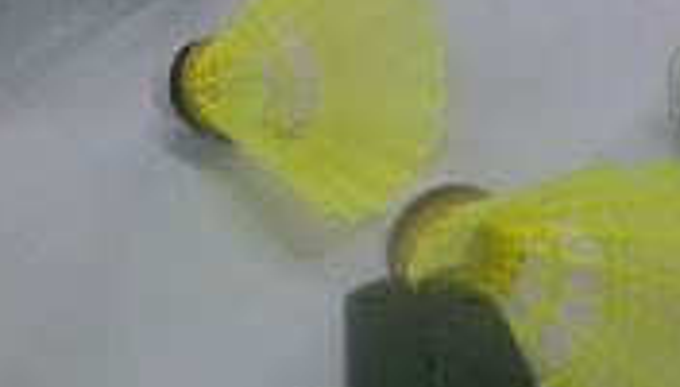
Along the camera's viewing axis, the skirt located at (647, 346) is 0.15 meters out.
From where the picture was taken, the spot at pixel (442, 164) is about 0.22 meters away.
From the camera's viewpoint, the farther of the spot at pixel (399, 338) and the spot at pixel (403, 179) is the spot at pixel (403, 179).
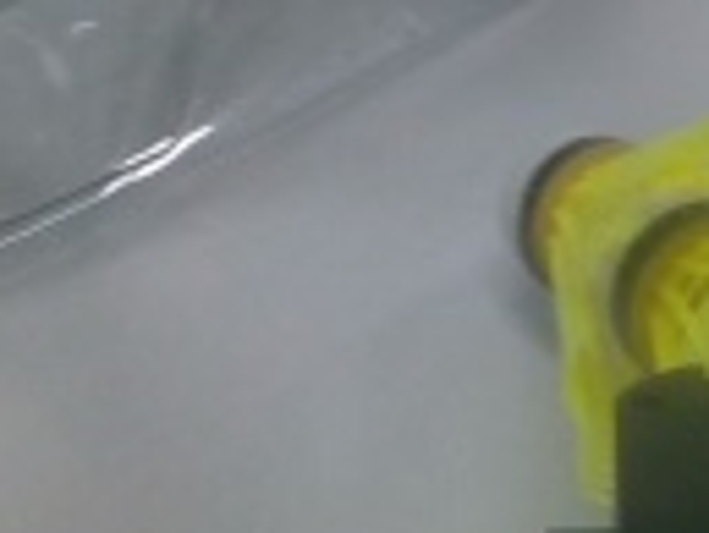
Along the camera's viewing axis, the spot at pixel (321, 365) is 0.21 meters out.
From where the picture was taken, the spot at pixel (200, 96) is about 0.28 meters away.
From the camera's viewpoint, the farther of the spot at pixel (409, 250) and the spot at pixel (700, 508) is the spot at pixel (409, 250).
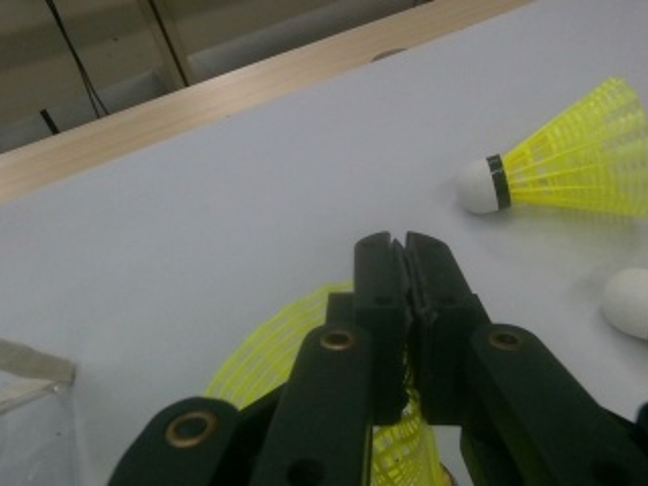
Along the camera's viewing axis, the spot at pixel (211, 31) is 1.32 meters out.
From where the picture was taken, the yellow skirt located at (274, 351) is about 0.18 meters away.
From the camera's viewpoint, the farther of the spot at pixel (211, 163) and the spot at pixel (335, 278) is the spot at pixel (211, 163).
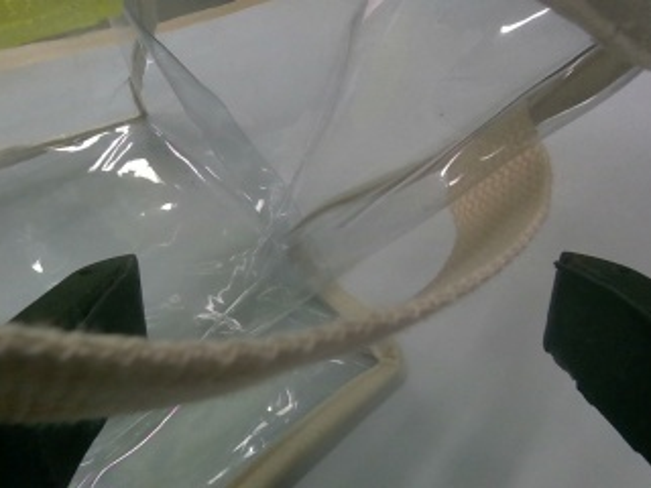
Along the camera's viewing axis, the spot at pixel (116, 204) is 0.23 meters out.
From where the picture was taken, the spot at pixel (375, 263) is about 0.22 meters away.
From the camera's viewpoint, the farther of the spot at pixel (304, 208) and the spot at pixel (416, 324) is the spot at pixel (304, 208).
